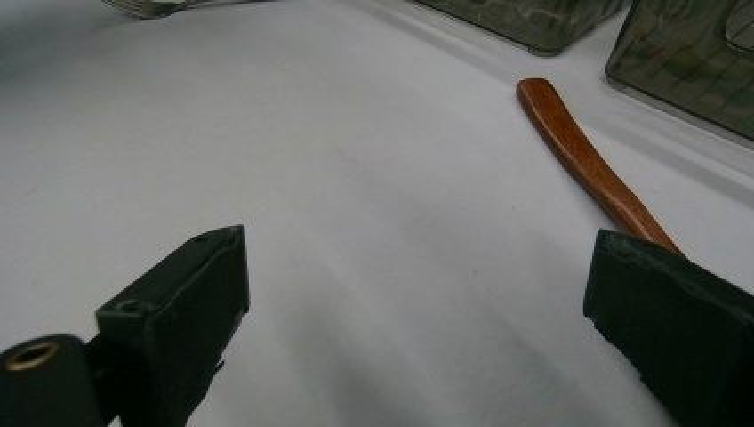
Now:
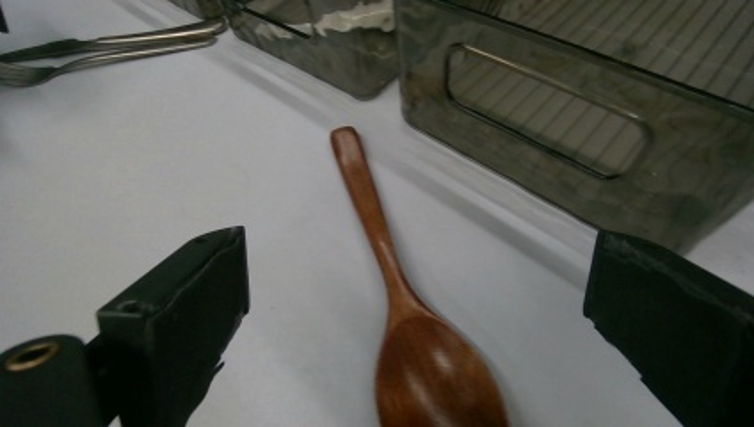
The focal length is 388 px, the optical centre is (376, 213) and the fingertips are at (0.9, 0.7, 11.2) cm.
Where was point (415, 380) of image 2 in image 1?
out of view
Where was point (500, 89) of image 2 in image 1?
out of view
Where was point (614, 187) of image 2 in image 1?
out of view
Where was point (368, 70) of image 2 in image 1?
[568, 16]
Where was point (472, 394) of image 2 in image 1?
out of view
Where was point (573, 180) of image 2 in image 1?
out of view
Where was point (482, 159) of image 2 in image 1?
[732, 124]
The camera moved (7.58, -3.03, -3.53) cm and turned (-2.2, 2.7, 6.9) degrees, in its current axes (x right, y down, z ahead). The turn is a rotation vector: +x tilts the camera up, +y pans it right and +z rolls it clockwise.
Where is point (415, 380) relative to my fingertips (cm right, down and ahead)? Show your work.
Same point in image 1: out of view, so can't triangulate
Estimated depth ~ 12.9 cm
Right of the camera = (x - centre x) * depth / focal length = (415 - 376) * 12.9 / 388 = 1.3 cm
Down from the camera = (y - centre y) * depth / focal length = (380 - 213) * 12.9 / 388 = 5.6 cm
Offset = (right, down, depth) - fingertips = (1.3, 5.6, 12.9) - (0.9, 0.7, 11.2) = (0.4, 4.9, 1.7) cm
Would the fingertips close on that exact spot? no
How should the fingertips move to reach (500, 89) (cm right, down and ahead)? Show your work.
Same point in image 1: out of view, so can't triangulate
Estimated depth ~ 15.4 cm
Right of the camera = (x - centre x) * depth / focal length = (500 - 376) * 15.4 / 388 = 4.9 cm
Down from the camera = (y - centre y) * depth / focal length = (89 - 213) * 15.4 / 388 = -4.9 cm
Offset = (right, down, depth) - fingertips = (4.9, -4.9, 15.4) - (0.9, 0.7, 11.2) = (4.0, -5.6, 4.2) cm
Would the fingertips close on that exact spot? no
